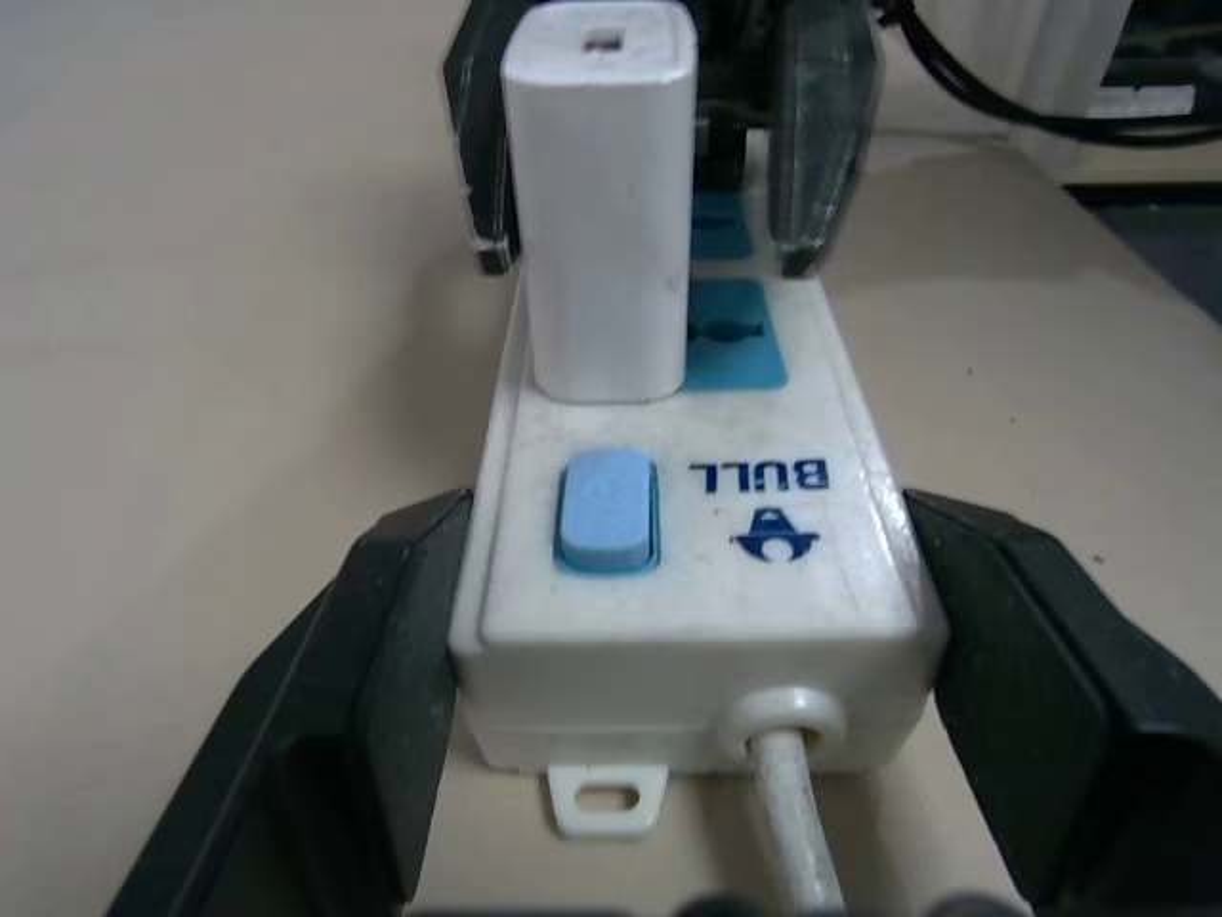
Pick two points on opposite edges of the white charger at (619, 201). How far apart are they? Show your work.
Real size ≈ 2.1 cm
Endpoints: (516, 201), (690, 201)
Apparent size = 690 - 516 = 174 px
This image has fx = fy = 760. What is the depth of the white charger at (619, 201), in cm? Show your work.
Distance = focal length × real size / apparent size = 760 × 2.1 / 174 = 9.2 cm
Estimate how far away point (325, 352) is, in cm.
17.6
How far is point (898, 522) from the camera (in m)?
0.10
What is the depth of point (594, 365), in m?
0.11
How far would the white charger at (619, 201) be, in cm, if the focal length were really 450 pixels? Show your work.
Distance = focal length × real size / apparent size = 450 × 2.1 / 174 = 5.4 cm
